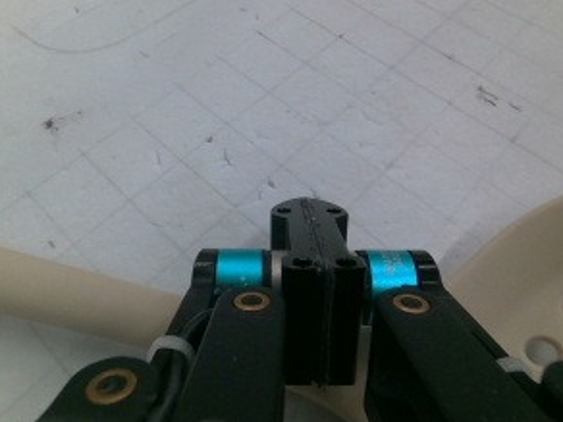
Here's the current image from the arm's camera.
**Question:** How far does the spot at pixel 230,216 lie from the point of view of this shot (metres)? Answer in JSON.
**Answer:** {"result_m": 0.119}

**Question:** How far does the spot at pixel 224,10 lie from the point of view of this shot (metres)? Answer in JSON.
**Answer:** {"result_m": 0.164}

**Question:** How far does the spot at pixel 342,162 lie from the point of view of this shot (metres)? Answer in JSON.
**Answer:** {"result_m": 0.130}

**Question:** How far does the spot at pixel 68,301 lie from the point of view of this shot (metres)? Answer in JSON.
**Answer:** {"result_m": 0.084}

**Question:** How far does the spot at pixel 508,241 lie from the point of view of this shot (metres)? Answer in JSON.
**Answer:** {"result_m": 0.101}

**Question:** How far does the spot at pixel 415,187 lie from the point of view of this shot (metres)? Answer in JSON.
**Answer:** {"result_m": 0.126}

